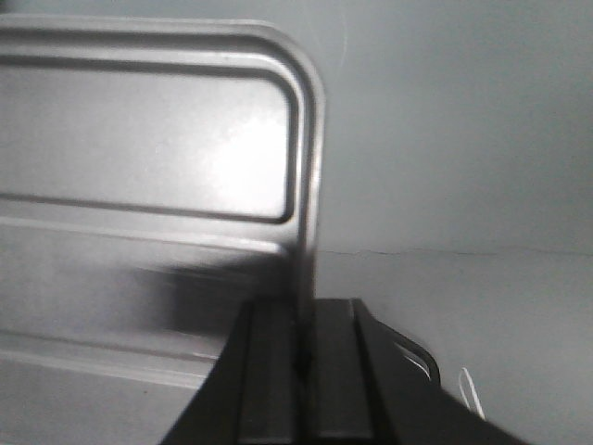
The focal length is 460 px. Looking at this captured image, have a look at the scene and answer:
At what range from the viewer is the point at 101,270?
0.135 metres

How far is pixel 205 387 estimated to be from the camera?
0.079 m

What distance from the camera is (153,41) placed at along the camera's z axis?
0.360 feet

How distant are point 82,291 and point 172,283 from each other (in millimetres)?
28

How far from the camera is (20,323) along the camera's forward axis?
0.465 feet

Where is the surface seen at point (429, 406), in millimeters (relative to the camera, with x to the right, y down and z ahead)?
(20, 30, 71)

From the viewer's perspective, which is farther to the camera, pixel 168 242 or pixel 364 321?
pixel 168 242

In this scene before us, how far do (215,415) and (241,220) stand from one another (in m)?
0.063

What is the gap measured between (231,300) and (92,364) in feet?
0.161

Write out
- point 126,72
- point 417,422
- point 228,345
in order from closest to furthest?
1. point 417,422
2. point 228,345
3. point 126,72

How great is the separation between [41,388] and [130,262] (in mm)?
51

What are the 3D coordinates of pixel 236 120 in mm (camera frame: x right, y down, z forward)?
(-15, -22, 118)

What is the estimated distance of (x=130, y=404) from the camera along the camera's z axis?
140mm

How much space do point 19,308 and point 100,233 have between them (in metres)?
0.037

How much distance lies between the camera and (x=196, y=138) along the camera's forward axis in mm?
123

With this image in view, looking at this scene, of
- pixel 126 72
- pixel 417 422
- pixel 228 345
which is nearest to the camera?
pixel 417 422

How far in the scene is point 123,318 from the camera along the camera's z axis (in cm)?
13.7

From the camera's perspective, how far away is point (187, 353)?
5.38 inches

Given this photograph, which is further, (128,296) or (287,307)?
(128,296)

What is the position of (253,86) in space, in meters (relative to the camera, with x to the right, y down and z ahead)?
(-0.011, -0.030, 0.114)

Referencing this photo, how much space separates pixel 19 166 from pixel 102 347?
5.8 centimetres

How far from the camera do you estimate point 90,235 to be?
0.133 metres

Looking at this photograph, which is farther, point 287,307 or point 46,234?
point 46,234
